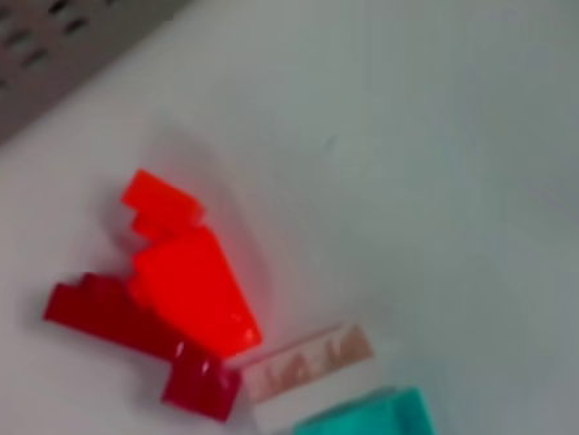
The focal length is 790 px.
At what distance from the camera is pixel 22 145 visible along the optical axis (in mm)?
202

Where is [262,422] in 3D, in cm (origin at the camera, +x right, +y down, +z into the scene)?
(-0.6, 4.7, 18.3)

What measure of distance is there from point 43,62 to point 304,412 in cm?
9.7

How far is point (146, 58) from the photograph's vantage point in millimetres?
204

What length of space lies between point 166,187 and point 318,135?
4.2 centimetres

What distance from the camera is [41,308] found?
0.653ft

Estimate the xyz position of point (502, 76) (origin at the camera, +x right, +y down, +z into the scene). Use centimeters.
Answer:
(5.5, -3.6, 20.4)

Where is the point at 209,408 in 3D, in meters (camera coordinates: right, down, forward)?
(-0.019, 0.044, 0.185)

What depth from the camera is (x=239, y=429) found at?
0.196 metres

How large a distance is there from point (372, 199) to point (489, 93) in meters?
0.041

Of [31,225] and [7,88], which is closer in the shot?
[7,88]

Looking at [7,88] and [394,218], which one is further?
[394,218]

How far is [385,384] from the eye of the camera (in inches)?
7.76

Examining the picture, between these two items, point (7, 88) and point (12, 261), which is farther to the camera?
point (12, 261)

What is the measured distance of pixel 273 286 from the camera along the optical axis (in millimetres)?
199

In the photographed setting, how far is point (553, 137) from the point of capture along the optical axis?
0.203m

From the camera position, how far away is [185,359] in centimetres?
18.5

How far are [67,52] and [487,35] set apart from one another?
0.104 m

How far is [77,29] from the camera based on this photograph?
6.52 inches

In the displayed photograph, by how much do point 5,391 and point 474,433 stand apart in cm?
11.6

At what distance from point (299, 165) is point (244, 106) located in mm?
20
